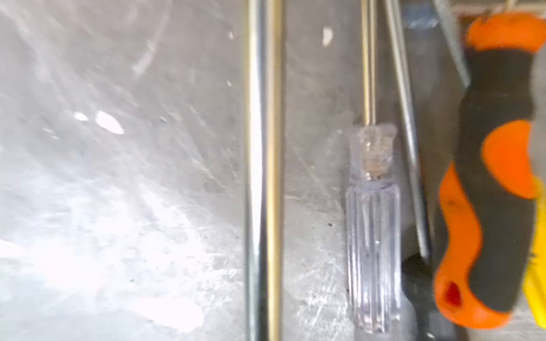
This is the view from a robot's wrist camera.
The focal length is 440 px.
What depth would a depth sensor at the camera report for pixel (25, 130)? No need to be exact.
143 mm
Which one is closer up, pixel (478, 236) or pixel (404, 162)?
pixel (478, 236)
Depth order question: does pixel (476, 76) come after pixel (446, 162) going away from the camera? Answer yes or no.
no
